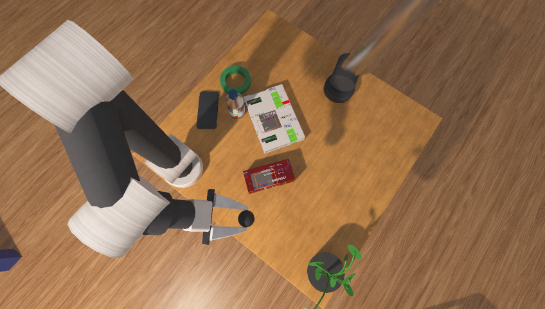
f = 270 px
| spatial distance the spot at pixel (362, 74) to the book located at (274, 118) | 40.1 cm. |
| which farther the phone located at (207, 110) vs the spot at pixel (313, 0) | The spot at pixel (313, 0). |
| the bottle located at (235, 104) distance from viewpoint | 91.1 cm. |
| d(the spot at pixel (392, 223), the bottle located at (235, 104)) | 144.2 cm. |
